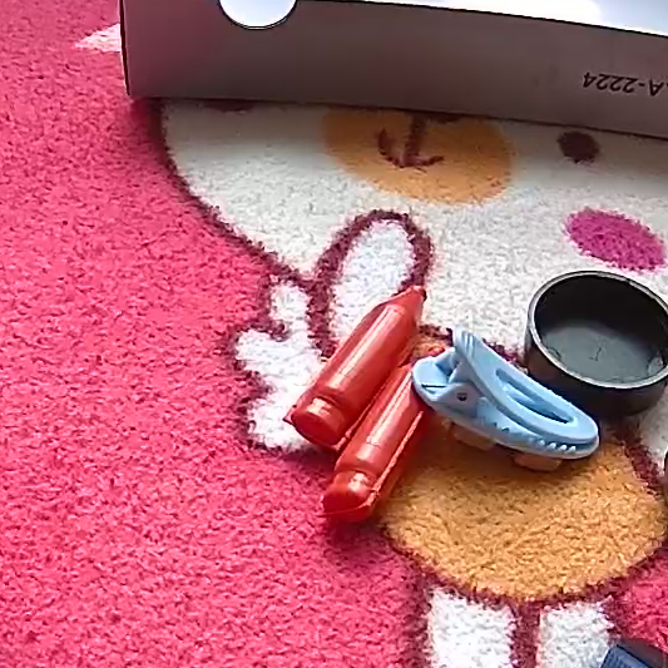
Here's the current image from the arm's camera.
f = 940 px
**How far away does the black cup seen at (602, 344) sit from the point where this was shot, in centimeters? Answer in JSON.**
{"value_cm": 19.3}

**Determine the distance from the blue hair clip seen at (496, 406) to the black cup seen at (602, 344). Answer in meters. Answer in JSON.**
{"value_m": 0.039}

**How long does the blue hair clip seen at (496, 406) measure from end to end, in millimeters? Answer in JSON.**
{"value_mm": 34}

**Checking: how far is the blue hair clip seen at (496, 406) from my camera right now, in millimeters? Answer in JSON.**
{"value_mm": 170}

